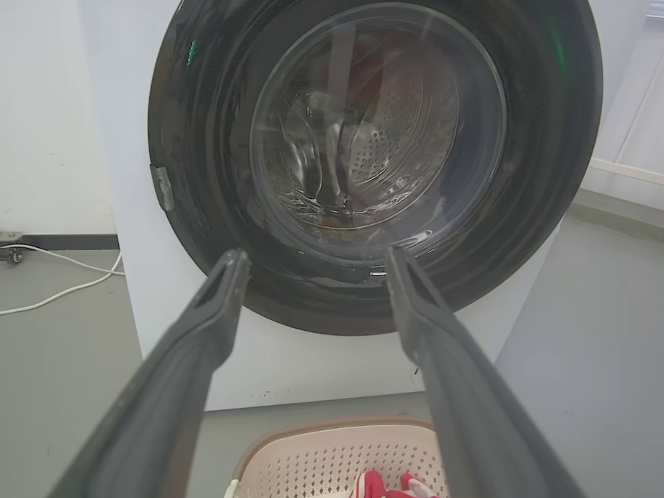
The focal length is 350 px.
Which is at less depth: the spot at pixel column 130, row 360 or the spot at pixel column 126, row 19?
spot at pixel column 126, row 19

If I'm looking through this camera, how far away is the spot at pixel column 39, row 126, in centimetres?
86.6

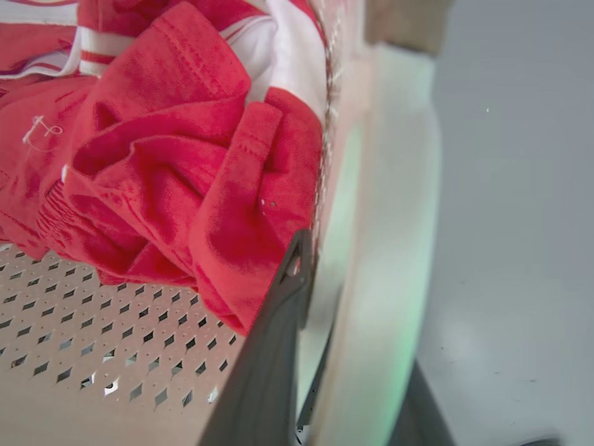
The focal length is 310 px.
Which is at less depth: the spot at pixel column 572, row 101 or the spot at pixel column 567, row 206?
spot at pixel column 572, row 101

If I'm looking through this camera, how far away is the spot at pixel column 451, row 146, in centimetres?
35.9

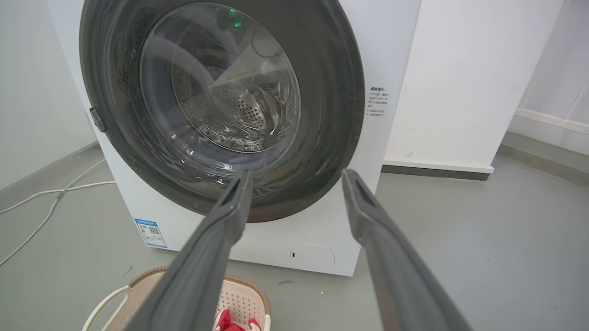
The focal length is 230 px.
Which is at less depth: the spot at pixel column 102, row 34 or the spot at pixel column 483, row 129?
spot at pixel column 102, row 34

If I'm looking through this camera, how far away is the spot at pixel column 428, row 242, in centimetres?
73.9

